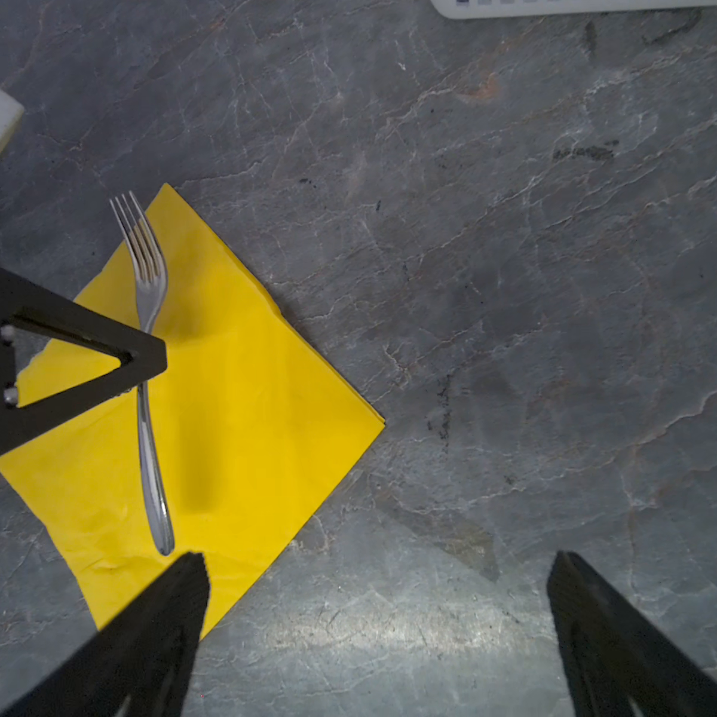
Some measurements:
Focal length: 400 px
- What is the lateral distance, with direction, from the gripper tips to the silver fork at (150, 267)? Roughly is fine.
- 13 cm left
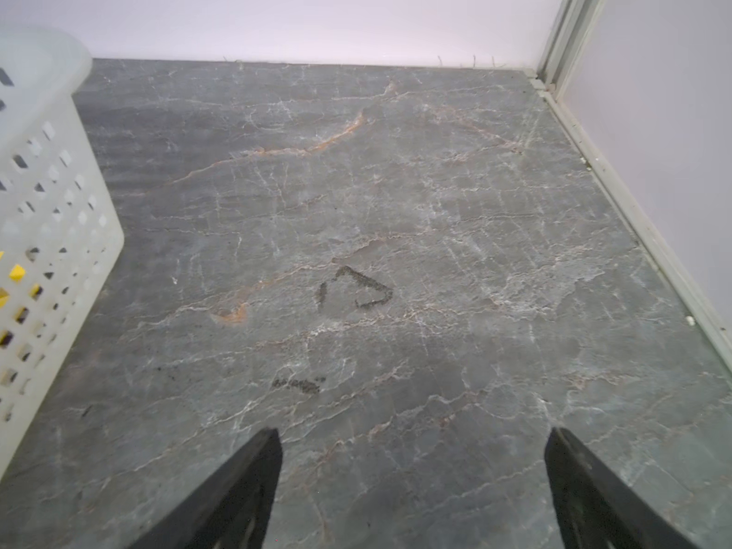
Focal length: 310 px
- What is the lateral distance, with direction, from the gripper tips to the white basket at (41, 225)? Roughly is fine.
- 17 cm left
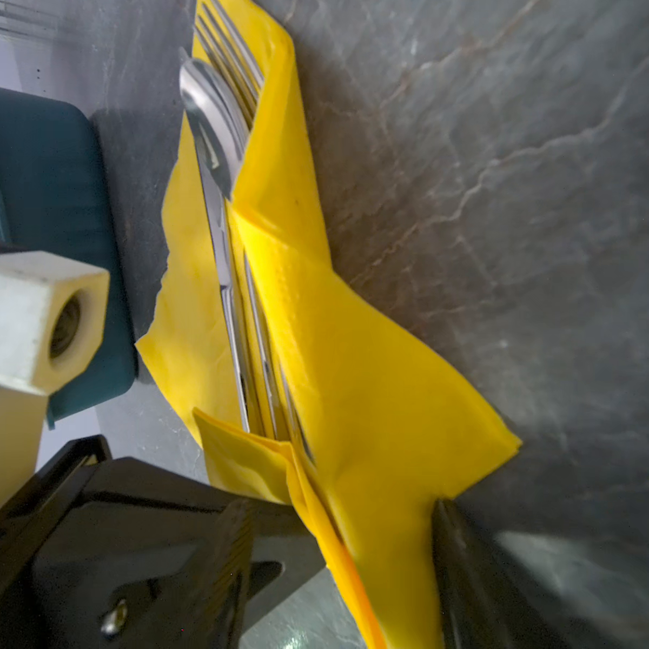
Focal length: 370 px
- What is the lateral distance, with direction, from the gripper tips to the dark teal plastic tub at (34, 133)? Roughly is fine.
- 20 cm left
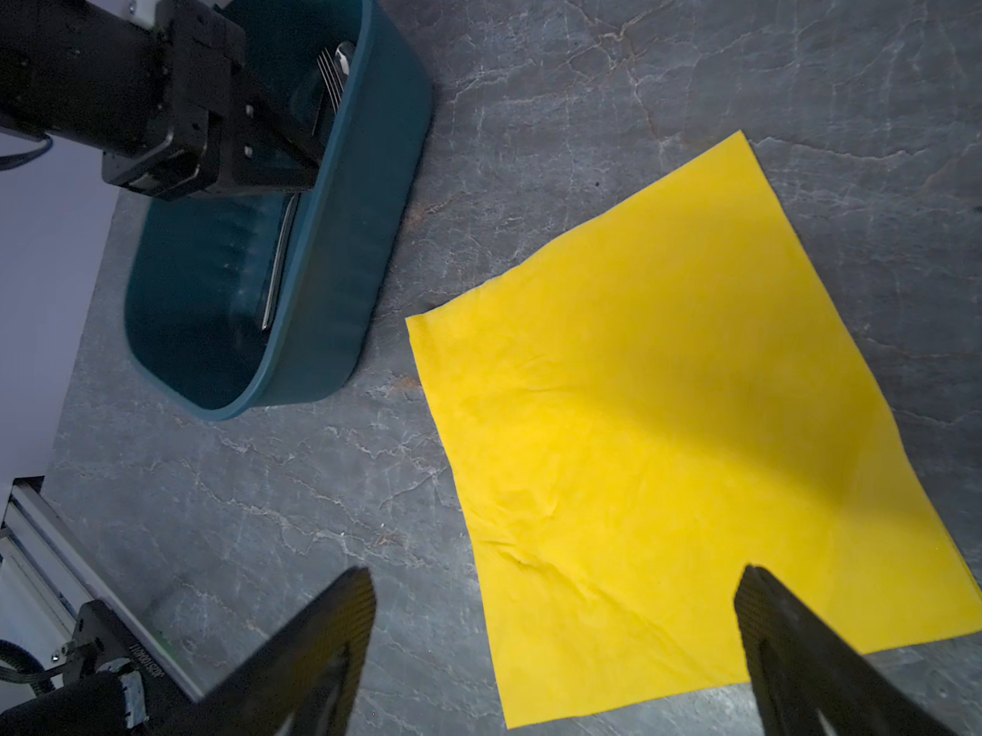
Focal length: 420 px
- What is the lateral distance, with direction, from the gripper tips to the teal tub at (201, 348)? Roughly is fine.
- 24 cm left
